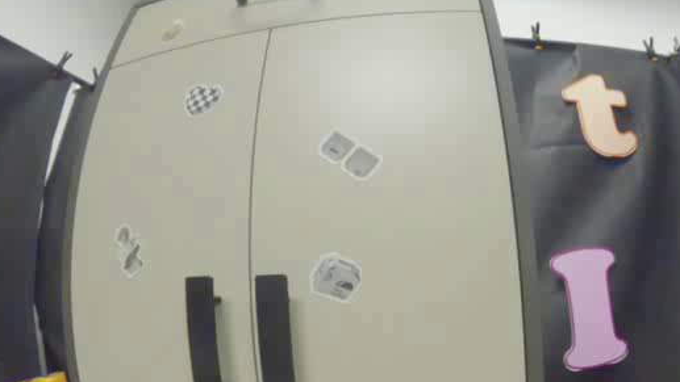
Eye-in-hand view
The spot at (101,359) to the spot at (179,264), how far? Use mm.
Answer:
169
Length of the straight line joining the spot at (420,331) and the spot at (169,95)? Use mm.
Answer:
432
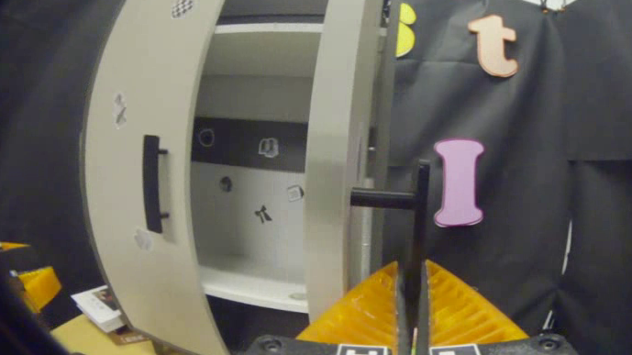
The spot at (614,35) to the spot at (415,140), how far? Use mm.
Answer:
797
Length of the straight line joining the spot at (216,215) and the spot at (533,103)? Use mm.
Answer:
1078
